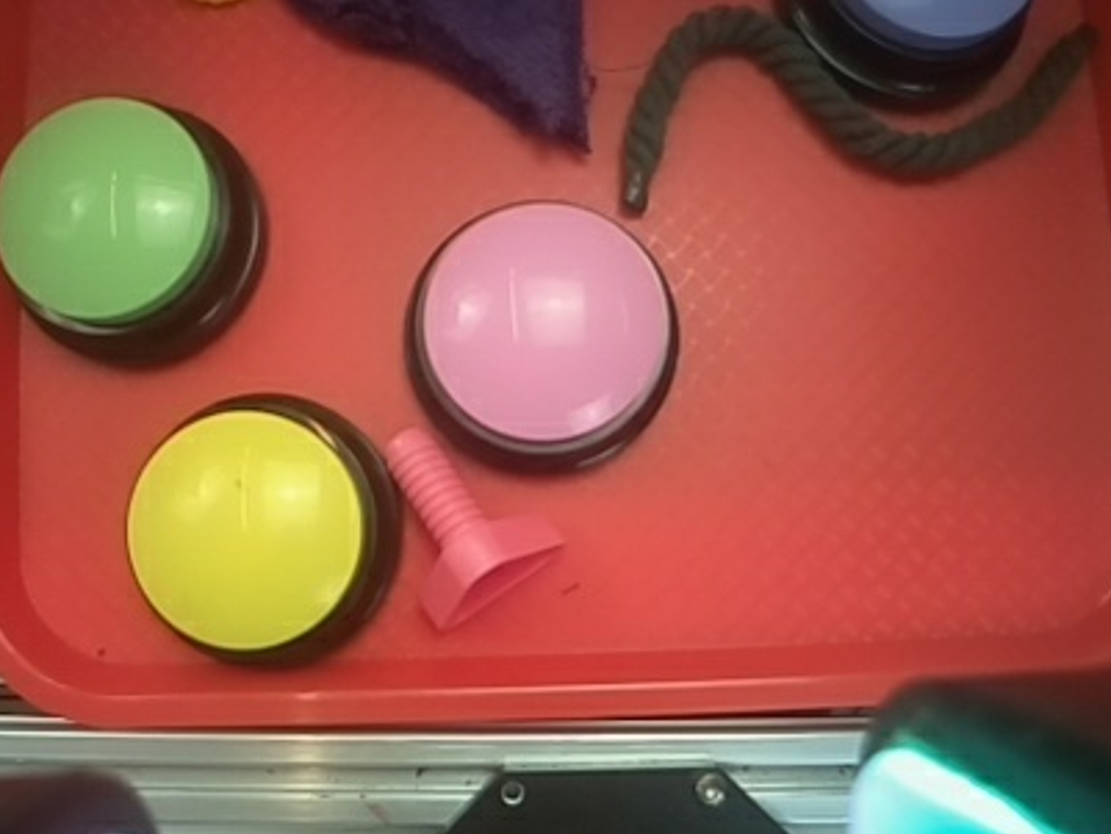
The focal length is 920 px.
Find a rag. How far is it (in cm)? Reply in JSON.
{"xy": [464, 9], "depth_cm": 29.3}
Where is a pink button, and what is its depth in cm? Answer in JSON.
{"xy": [547, 333], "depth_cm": 27.6}
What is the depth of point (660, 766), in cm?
28.5
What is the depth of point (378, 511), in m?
0.28
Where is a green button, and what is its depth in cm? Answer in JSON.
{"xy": [114, 220], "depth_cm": 27.2}
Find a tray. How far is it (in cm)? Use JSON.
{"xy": [904, 519], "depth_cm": 30.0}
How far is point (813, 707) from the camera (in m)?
0.29
